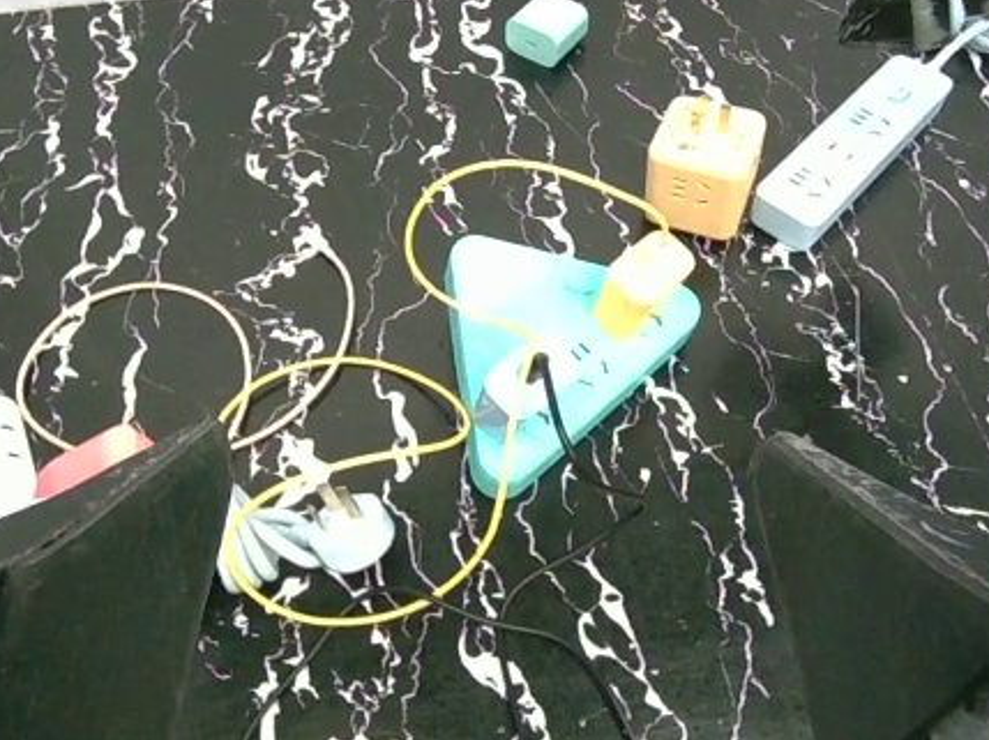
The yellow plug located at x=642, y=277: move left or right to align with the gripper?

left

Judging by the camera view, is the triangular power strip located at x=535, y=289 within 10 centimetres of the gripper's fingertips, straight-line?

no

